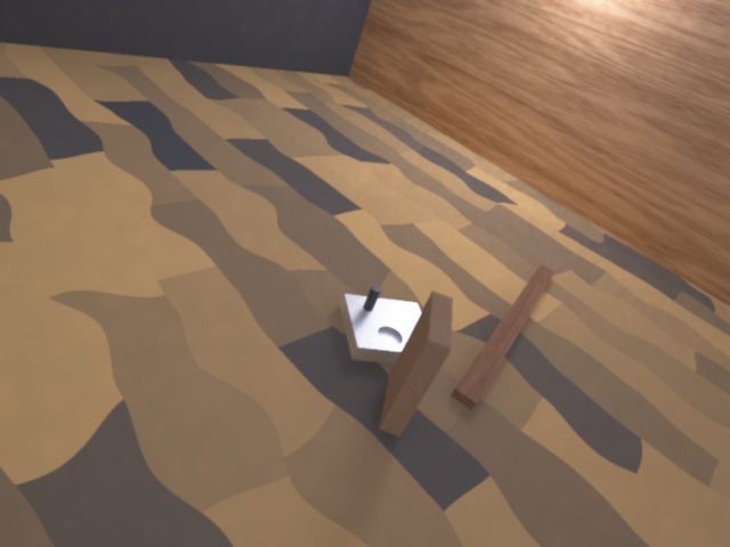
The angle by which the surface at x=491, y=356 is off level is 0°.
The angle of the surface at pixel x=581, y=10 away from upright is 0°.
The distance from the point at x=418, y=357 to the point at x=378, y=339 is 0.093 metres.
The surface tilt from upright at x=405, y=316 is 90°.
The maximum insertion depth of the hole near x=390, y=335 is 0.005 metres.
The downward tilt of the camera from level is 32°.
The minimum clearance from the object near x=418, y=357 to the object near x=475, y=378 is 0.036 metres.
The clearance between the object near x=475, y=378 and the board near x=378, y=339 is 0.024 metres.
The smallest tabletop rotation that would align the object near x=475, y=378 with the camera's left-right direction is 58°.
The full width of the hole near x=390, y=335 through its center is 0.022 metres.
